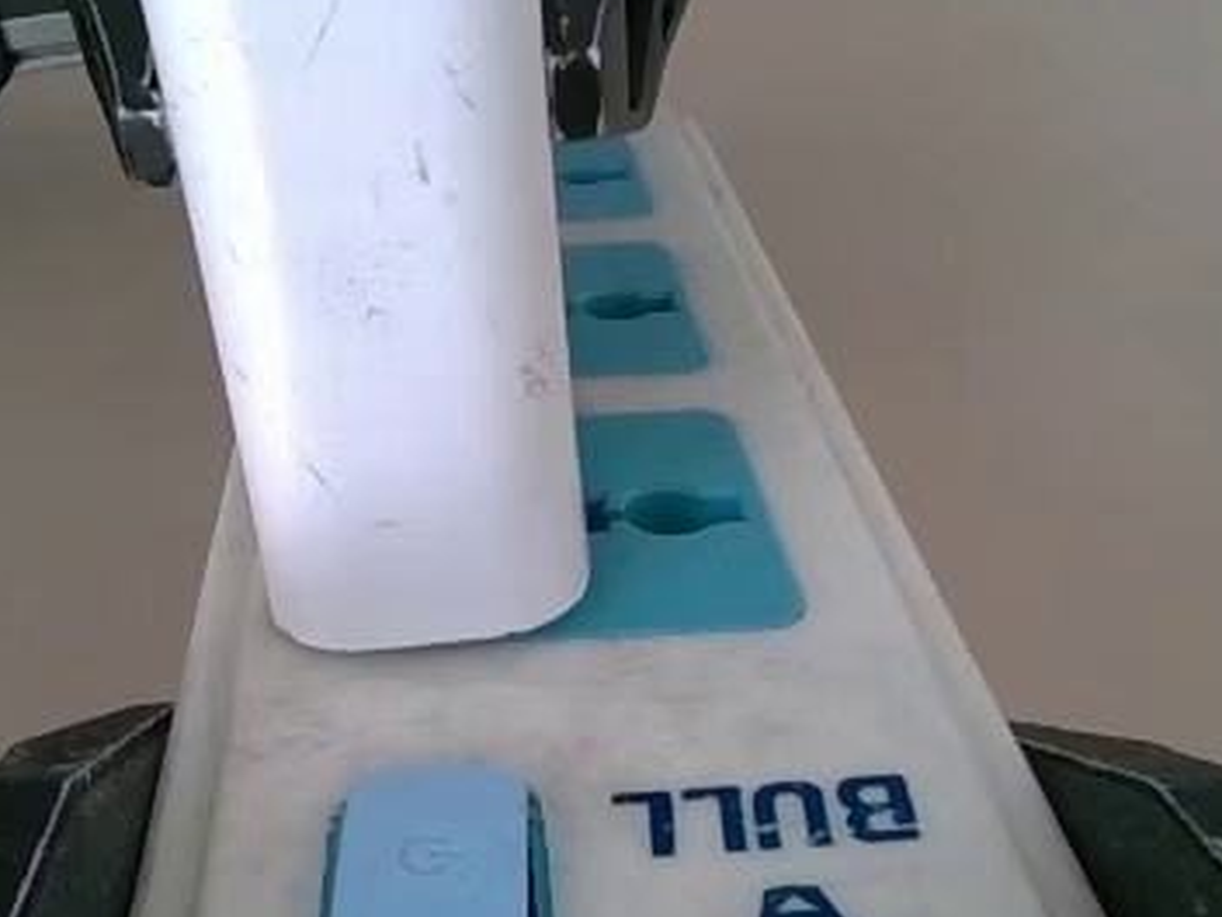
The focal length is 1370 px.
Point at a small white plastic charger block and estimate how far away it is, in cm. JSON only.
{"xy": [341, 1], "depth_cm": 7.3}
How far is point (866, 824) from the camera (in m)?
0.078
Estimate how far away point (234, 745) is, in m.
0.087
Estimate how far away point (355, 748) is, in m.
0.086
